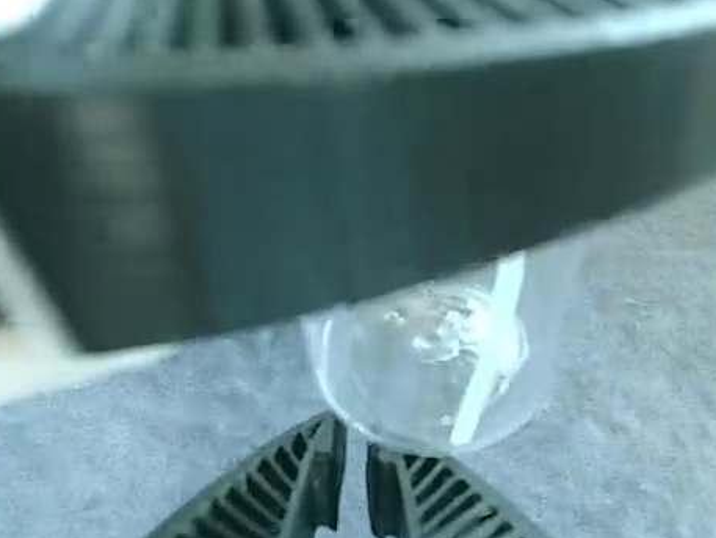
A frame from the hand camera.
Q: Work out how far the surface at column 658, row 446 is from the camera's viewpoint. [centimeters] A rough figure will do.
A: The depth is 26 cm.
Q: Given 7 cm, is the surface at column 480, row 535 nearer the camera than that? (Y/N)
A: N
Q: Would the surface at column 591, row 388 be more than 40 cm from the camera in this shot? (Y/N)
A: N
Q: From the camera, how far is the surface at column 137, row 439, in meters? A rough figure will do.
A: Approximately 0.25 m.
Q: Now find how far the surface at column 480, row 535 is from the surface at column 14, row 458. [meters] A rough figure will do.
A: roughly 0.20 m
